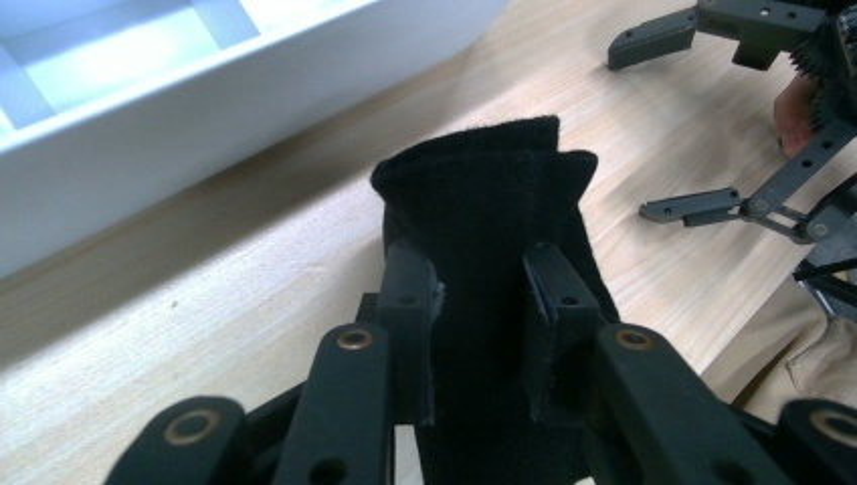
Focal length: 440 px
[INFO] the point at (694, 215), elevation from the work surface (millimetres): 23
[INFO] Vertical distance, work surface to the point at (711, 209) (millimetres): 30
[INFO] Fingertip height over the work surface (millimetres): 69
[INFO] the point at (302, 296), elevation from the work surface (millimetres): 0
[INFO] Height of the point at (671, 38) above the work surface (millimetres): 31
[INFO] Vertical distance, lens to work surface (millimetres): 173
